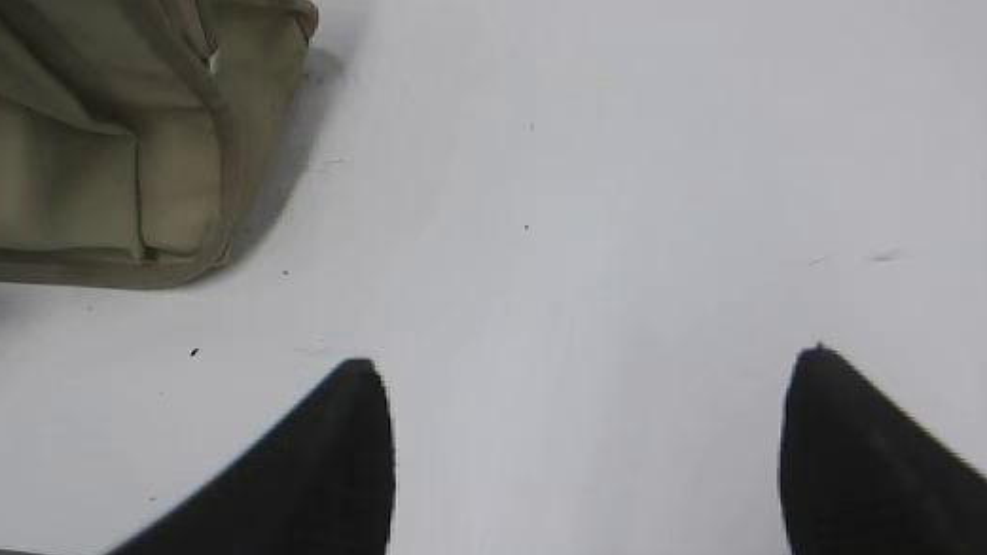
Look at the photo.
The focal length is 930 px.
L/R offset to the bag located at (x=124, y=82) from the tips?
15.9 cm to the left
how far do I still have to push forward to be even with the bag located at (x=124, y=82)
22.4 cm
